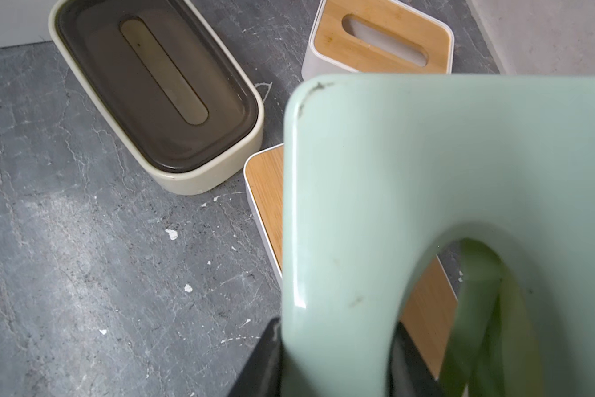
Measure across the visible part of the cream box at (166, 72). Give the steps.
Physical span ≈ 11.8 cm
Edge pixels: (104, 118), (217, 36)
Span in the image = √((217 − 104)² + (118 − 36)²) = 140 px
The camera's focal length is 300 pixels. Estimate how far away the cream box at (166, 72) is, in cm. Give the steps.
Depth = focal length × physical span ÷ span in the image = 300 × 11.8 ÷ 140 = 25.3 cm
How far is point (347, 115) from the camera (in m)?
0.085
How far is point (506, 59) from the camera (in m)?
0.505
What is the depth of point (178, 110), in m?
0.270
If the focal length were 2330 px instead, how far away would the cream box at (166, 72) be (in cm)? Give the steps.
Depth = focal length × physical span ÷ span in the image = 2330 × 11.8 ÷ 140 = 196.4 cm
